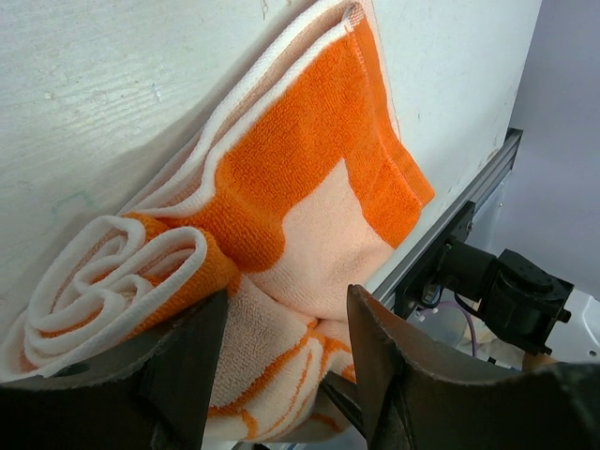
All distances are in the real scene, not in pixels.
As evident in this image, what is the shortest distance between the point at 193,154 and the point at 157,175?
1.6 centimetres

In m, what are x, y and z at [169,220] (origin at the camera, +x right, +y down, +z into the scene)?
(-0.048, -0.003, 0.128)

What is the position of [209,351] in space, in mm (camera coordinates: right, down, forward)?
(-32, 41, 121)

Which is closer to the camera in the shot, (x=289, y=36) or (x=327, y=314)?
(x=289, y=36)

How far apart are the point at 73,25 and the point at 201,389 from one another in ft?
0.37

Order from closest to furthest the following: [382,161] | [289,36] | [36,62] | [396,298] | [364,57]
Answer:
[36,62] → [289,36] → [364,57] → [382,161] → [396,298]

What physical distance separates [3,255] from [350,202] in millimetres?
165

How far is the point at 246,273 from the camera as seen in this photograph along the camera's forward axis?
0.15 m

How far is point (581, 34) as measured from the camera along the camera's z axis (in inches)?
18.93

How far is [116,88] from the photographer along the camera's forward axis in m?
0.12

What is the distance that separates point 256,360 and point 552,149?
63.4cm

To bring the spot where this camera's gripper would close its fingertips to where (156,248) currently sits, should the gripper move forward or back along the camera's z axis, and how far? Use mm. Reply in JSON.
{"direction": "back", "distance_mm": 35}

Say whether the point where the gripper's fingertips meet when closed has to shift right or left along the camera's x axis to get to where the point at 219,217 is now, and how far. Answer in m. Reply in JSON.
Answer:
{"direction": "left", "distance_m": 0.023}

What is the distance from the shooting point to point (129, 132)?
0.412 ft

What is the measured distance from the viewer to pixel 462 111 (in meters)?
0.37

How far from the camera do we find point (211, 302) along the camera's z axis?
0.409 feet

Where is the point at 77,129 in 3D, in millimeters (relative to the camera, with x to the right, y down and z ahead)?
(-71, -31, 113)

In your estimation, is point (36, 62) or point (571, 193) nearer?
point (36, 62)

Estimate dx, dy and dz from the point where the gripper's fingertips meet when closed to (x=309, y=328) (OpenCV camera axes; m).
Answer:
(0.010, 0.026, 0.035)

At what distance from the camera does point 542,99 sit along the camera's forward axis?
554mm

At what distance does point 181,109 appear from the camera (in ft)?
0.45

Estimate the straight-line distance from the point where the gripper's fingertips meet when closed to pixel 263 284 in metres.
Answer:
0.02

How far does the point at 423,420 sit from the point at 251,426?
10.8 cm

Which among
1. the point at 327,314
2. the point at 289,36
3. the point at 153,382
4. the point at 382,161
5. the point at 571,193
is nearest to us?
the point at 153,382

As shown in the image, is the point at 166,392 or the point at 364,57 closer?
the point at 166,392

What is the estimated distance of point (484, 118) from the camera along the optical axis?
0.44 meters
